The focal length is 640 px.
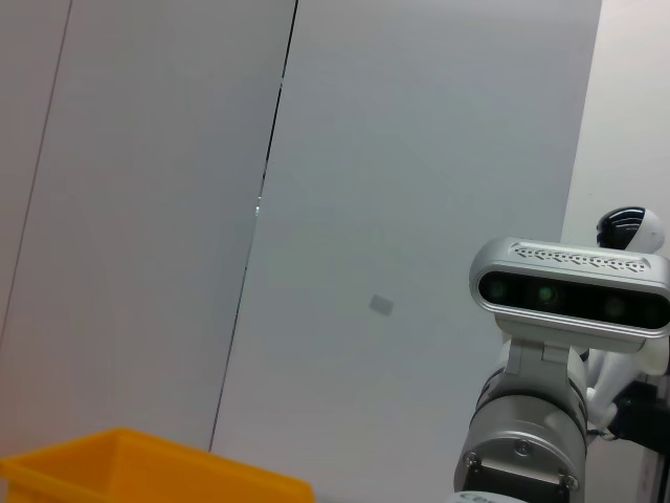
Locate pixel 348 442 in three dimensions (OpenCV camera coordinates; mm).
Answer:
(26, 244, 827)

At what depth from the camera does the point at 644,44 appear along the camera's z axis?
2.383 meters

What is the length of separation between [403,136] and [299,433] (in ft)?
1.355

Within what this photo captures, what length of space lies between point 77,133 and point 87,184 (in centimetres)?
4.5

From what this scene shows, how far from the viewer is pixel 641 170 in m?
2.363

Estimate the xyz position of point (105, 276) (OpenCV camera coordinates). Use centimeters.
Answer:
(-20.9, 2.1, 60.1)

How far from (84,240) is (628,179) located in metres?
2.252

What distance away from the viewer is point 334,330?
2.758 ft

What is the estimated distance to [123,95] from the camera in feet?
1.911

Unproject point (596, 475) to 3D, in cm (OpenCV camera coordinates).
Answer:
(93.9, 77.6, 225.7)

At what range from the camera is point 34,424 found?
54.8cm

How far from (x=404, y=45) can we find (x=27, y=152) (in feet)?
1.701

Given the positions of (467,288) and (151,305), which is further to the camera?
(467,288)

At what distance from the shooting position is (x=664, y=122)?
235.3 centimetres

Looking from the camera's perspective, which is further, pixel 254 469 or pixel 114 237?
pixel 114 237

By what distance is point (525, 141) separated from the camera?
2.623ft

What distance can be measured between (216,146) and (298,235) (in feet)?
0.578

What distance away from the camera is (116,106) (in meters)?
0.577

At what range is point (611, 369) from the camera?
5.861 feet

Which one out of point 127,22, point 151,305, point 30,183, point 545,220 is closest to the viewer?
point 30,183

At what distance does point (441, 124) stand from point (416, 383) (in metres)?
0.333

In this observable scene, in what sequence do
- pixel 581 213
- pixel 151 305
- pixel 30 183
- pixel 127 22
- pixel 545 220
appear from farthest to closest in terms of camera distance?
pixel 581 213, pixel 545 220, pixel 151 305, pixel 127 22, pixel 30 183

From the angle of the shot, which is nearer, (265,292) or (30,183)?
(30,183)
